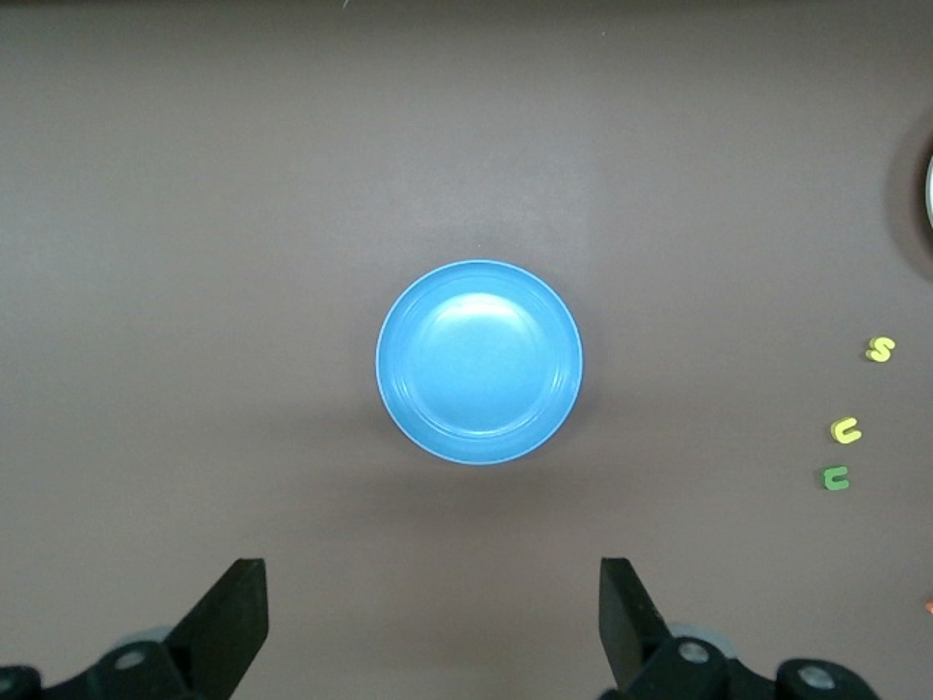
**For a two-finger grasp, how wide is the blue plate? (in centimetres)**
Approximately 19.7 cm.

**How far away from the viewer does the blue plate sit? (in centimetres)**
Approximately 55.9 cm.

